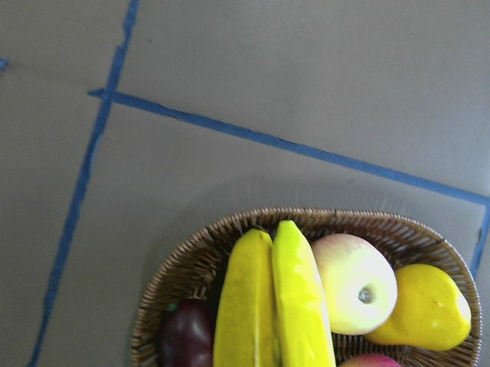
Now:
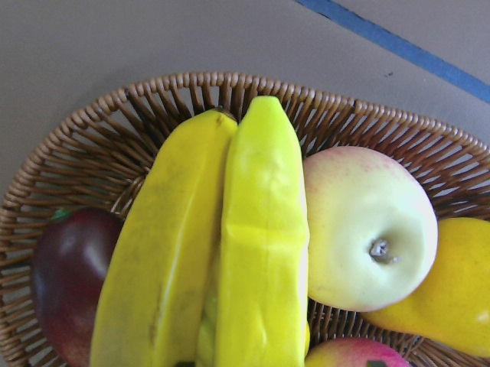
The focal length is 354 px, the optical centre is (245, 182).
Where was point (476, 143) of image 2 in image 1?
[409, 220]
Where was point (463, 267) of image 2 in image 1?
[415, 297]
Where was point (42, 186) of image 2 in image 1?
[160, 291]
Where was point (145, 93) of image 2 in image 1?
[217, 227]
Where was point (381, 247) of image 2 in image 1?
[365, 294]
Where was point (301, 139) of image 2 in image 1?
[306, 232]
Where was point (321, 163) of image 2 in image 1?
[323, 250]
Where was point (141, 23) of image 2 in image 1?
[198, 178]
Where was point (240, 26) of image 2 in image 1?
[257, 169]
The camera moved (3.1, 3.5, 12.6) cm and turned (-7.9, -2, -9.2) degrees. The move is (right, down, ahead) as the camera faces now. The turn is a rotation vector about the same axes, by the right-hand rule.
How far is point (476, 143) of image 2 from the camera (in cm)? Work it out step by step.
Match in image 1: (409, 220)
Lens distortion: small
With the camera's turn undone = (409, 220) rotated by (7.9, 2, 9.2) degrees = (418, 198)
Disparity in x = 418 - 476 = -58 px
Pixels from centre = 418 - 245 = 173 px
Depth = (focal length * move right - pixels from centre * move ahead) / disparity = (354 * 3.1 - 173 * 12.6) / (-58) = (1097.4 - 2179.8) / (-58) = -1082.4 / (-58) = 18.7 cm
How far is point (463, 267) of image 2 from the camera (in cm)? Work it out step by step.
Match in image 1: (415, 297)
Lens distortion: small
With the camera's turn undone = (415, 297) rotated by (7.9, 2, 9.2) degrees = (407, 272)
Disparity in x = 407 - 463 = -56 px
Pixels from centre = 407 - 245 = 162 px
Depth = (focal length * move right - pixels from centre * move ahead) / disparity = (354 * 3.1 - 162 * 12.6) / (-56) = (1097.4 - 2041.2) / (-56) = -943.8 / (-56) = 16.9 cm
